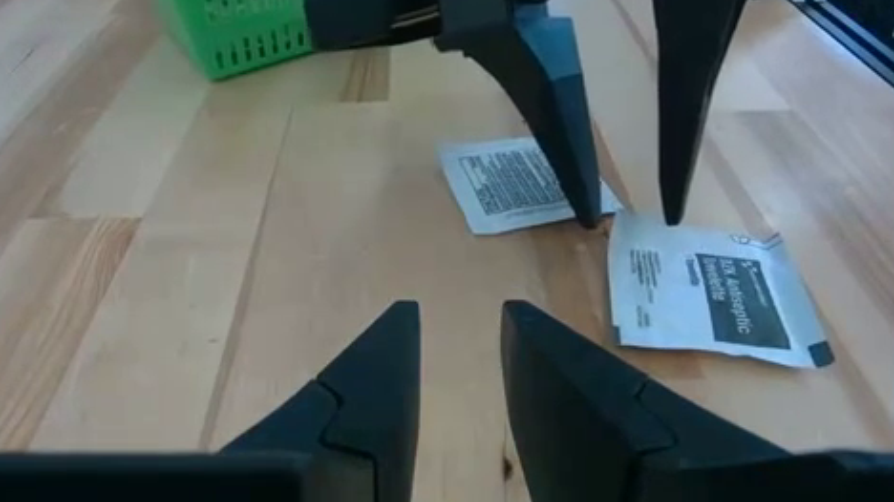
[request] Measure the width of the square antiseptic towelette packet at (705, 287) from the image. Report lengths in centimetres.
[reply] 6.0 cm
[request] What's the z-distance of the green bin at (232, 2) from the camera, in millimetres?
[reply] 283 mm
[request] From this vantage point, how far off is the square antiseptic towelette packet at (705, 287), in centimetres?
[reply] 19.3 cm
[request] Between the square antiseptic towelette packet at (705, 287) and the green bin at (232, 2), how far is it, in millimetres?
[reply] 231 mm
